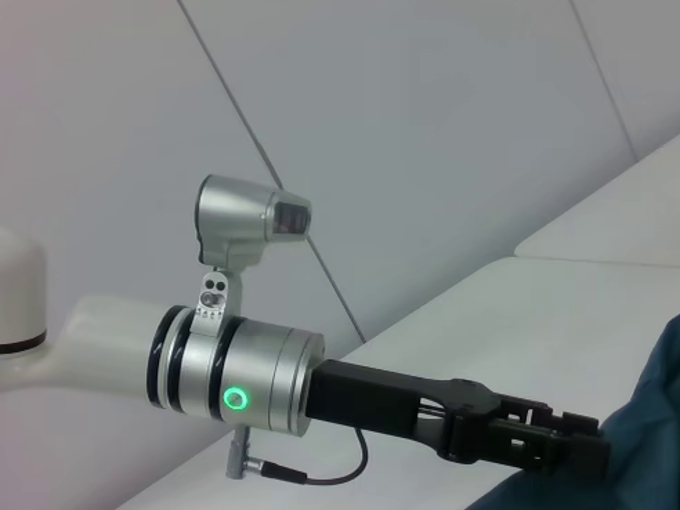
- measured depth of point x=651, y=75: 0.978 meters.
- farther of point x=126, y=286 and point x=400, y=400: Point x=126, y=286.
- distant one of point x=184, y=184, point x=140, y=375: Point x=184, y=184.
- distance camera to point x=611, y=266: 0.731 meters.
- dist point x=651, y=75 to point x=184, y=184: 0.551 meters.
- camera-to-point x=632, y=217 distance: 0.813 meters.
